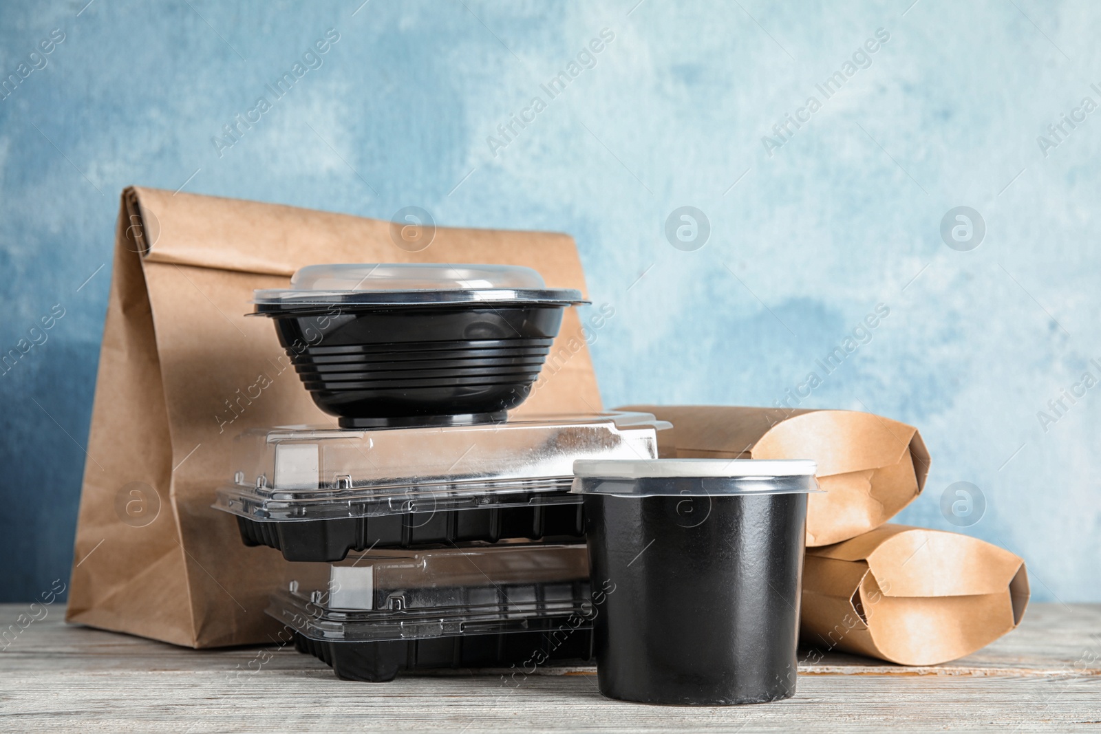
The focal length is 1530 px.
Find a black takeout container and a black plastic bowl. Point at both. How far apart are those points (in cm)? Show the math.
Black takeout container: at (422, 482), depth ≈ 77.2 cm
Black plastic bowl: at (418, 359), depth ≈ 77.7 cm
Offset across the image ≈ 6.2 cm
Depth offset = 77.7 − 77.2 = 0.5 cm
Total distance = √(offset across the image² + depth offset²) = √(6.2² + 0.5²) = 6.2 cm
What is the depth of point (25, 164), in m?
1.005
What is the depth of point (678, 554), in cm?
69.6
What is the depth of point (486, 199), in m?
1.085
